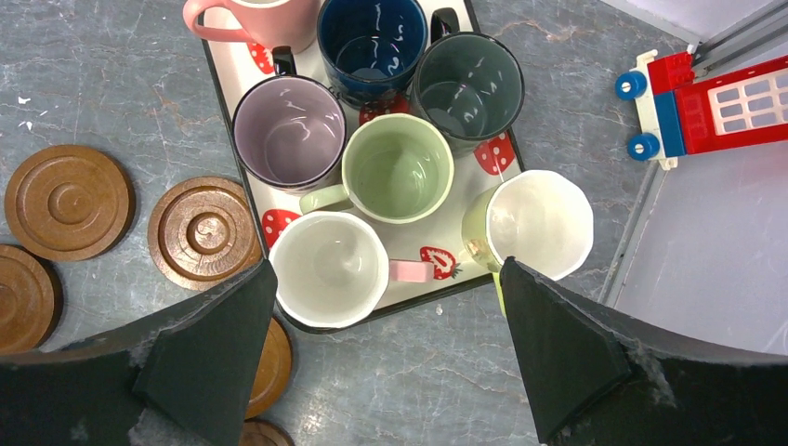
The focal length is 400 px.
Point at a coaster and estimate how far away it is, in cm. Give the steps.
Position in the image: (70, 192)
Endpoints: (69, 145), (69, 260)
Span in the image = 260 − 145 = 115 px
Physical span ≈ 10.8 cm
Depth = focal length × physical span ÷ span in the image = 400 × 10.8 ÷ 115 = 37.6 cm
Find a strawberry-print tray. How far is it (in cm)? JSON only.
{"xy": [427, 239], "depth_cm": 40.3}
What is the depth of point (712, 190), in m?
0.38
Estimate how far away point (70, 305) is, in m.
0.38
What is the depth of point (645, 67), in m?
0.40
